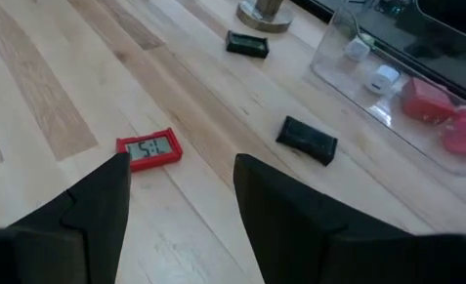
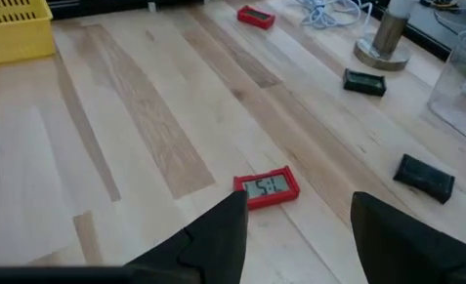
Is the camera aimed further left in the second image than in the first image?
Yes
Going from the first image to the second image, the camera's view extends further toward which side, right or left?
Left
